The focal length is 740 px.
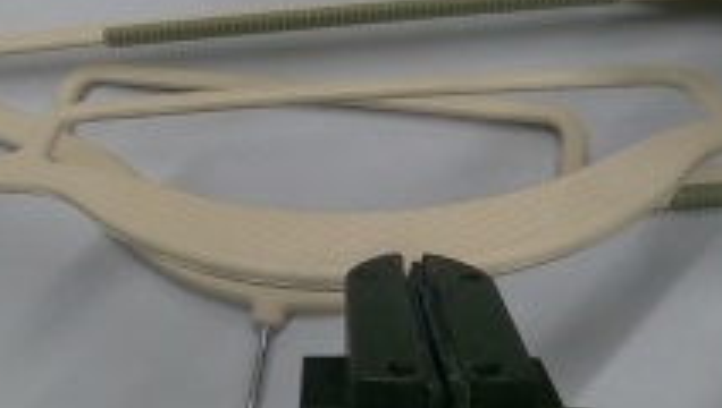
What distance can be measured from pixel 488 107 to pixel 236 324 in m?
0.095

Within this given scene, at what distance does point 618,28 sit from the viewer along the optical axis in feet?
0.761

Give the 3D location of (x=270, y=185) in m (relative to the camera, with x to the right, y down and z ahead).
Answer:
(-0.026, -0.005, 0.209)

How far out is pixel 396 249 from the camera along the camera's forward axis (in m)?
0.127

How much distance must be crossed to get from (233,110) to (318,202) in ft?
0.134

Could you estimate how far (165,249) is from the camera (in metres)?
0.143

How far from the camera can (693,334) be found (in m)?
0.185

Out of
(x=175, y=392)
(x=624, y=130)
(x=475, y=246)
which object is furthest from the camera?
(x=624, y=130)

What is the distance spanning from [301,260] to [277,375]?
0.062 metres

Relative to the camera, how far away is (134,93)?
227mm

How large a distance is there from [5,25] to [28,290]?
0.317 feet

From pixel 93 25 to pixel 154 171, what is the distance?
60 millimetres

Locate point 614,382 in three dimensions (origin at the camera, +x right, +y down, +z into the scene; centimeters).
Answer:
(6.2, 4.4, 17.9)

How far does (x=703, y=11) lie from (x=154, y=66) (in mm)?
169

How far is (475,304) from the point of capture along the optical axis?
9.2 centimetres

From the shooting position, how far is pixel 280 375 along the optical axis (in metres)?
0.182

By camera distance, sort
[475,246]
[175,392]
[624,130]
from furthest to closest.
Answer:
[624,130] → [175,392] → [475,246]

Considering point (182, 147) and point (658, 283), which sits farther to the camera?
point (182, 147)

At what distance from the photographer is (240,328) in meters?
0.188

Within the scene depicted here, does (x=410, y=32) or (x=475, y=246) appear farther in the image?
(x=410, y=32)

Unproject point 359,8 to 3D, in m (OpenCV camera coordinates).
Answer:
(-0.001, -0.061, 0.238)

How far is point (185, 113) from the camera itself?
222mm

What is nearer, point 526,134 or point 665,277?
point 665,277
